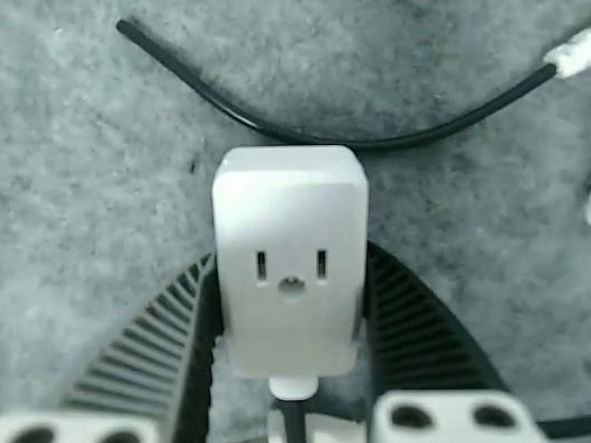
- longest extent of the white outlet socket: 5.2 cm
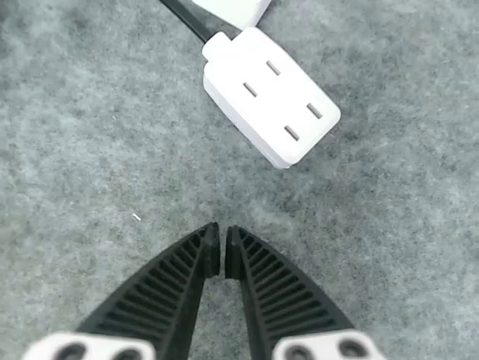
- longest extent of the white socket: 5.8 cm
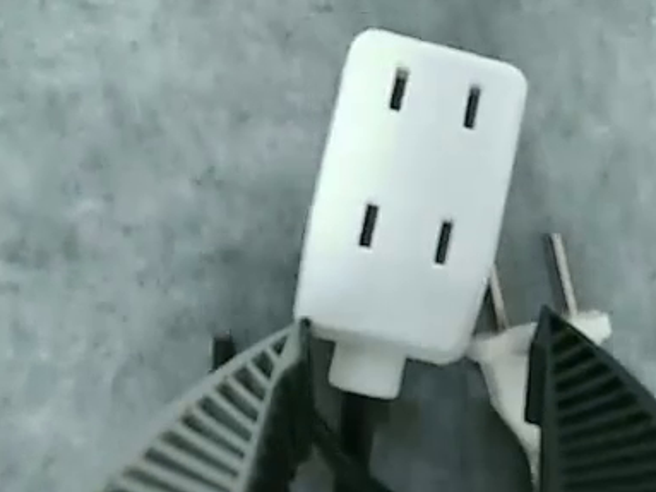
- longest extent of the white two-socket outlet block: 5.9 cm
